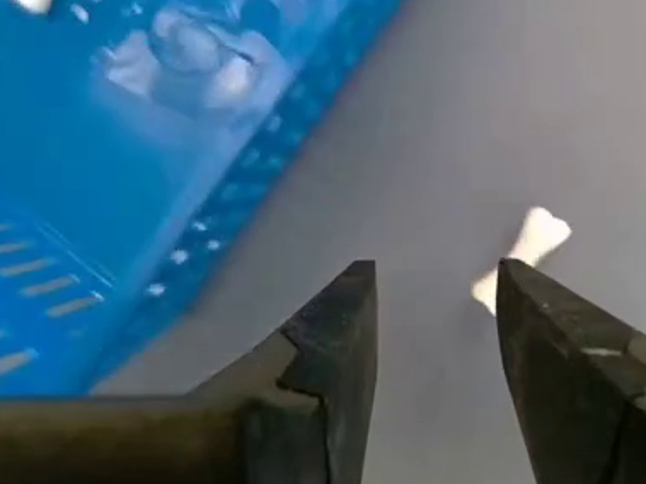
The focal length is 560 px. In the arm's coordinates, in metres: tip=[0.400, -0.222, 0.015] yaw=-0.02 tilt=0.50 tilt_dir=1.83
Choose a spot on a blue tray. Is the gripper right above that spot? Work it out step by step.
Blue tray: pixel (50, 145)
Going straight down, the gripper lands at: (445, 288)
Offset right in the image ≈ -0.097 m
Offset up in the image ≈ 0.034 m
Image right, in the arm's axes = (cos(yaw), sin(yaw)) = (cos(-0.02), sin(-0.02)) = (1.000, -0.020)
Image up, in the arm's axes = (-sin(yaw), cos(yaw)) = (0.020, 1.000)
Move = offset right × image right + offset up × image up = -0.097 × (1.000, -0.020) + 0.034 × (0.020, 1.000) = (-0.096, 0.036) m
Target = tip + move = (0.400, -0.222) + (-0.096, 0.036) = (0.304, -0.186) m
Distance to move = √((-0.096)² + 0.036²) = 0.103 m
Lined up (within 0.02 m)? 0.103 ≥ 0.02, so no
